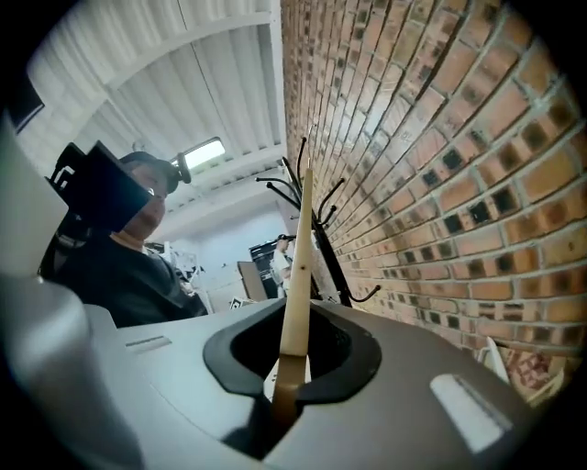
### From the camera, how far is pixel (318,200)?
1121 millimeters

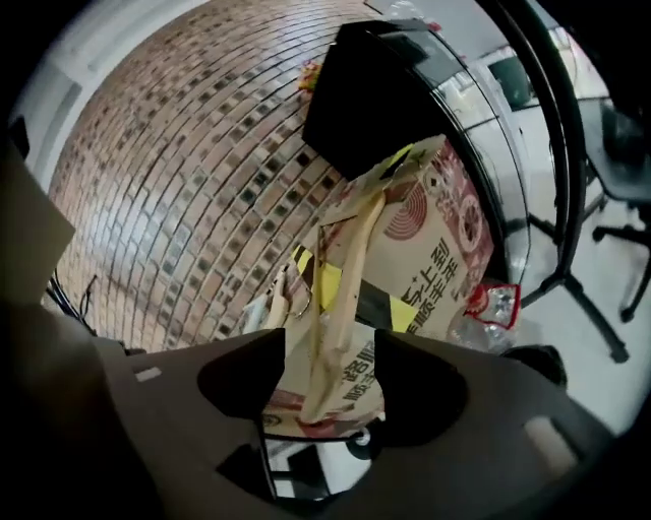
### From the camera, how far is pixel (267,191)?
470 millimeters

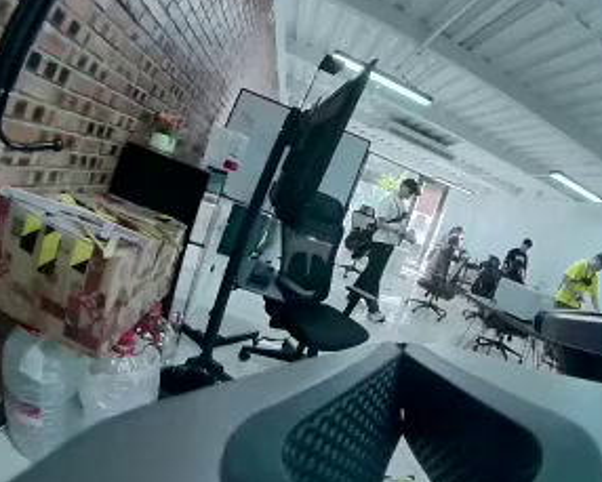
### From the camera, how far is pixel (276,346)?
2223 millimeters

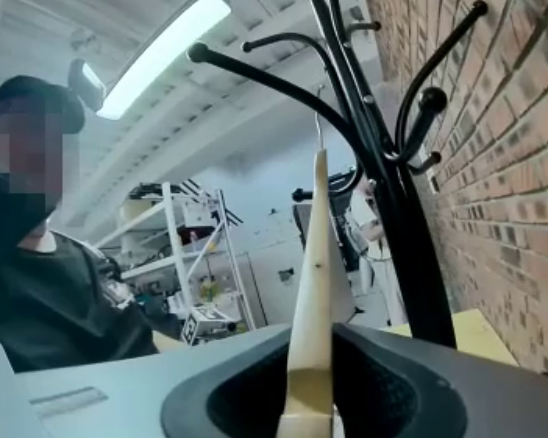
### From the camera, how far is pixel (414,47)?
599 millimeters

